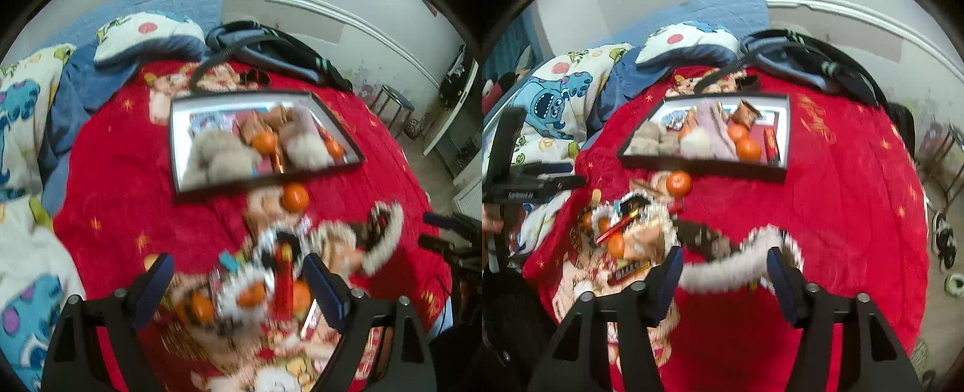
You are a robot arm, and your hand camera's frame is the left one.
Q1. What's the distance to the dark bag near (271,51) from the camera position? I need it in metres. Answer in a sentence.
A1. The distance between the lens and the dark bag near (271,51) is 0.430 m.

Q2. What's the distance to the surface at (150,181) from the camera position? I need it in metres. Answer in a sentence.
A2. The distance between the lens and the surface at (150,181) is 0.239 m.

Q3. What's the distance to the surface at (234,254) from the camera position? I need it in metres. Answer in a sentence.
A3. The distance between the lens and the surface at (234,254) is 0.211 m.

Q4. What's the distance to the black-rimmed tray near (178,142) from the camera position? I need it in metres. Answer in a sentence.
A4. The distance between the lens and the black-rimmed tray near (178,142) is 0.277 m.

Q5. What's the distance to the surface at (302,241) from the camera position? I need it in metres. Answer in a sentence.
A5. The distance between the lens and the surface at (302,241) is 0.207 m.

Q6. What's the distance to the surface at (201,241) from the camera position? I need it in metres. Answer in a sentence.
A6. The distance between the lens and the surface at (201,241) is 0.215 m.

